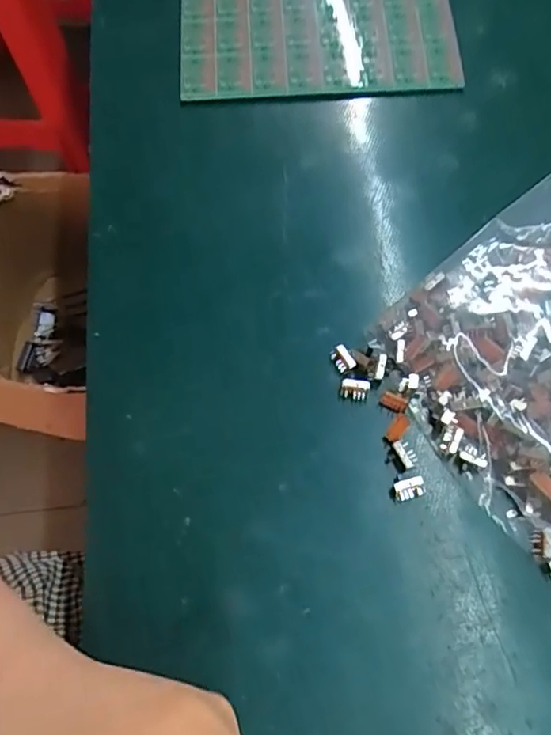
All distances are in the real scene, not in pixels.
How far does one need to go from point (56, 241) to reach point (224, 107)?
74.0cm

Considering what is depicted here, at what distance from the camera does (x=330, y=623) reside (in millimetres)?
247

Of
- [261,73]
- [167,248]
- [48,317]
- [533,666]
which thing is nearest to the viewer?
[533,666]

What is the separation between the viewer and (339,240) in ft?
1.052

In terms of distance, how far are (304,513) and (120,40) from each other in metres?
0.309

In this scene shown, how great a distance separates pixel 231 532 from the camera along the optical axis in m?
0.262

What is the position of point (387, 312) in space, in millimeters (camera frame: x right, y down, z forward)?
(55, -27, 295)

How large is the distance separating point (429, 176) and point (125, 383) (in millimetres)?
200

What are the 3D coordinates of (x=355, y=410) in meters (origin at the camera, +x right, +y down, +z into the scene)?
(0.038, 0.021, 0.283)

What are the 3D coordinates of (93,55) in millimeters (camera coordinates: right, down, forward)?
(-116, -198, 389)

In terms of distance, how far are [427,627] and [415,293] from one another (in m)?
0.155

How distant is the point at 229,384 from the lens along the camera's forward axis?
0.295 metres

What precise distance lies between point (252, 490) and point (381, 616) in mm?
78

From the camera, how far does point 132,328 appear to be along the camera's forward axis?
11.97 inches

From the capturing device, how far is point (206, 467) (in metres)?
0.276

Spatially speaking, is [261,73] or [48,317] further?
[48,317]

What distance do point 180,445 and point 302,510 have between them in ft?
0.214

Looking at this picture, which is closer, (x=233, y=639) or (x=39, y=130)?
(x=233, y=639)

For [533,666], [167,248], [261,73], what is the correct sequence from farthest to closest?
[261,73] → [167,248] → [533,666]

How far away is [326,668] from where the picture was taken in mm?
239

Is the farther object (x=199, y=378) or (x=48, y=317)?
(x=48, y=317)

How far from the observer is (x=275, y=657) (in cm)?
23.9

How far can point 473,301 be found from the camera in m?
0.285
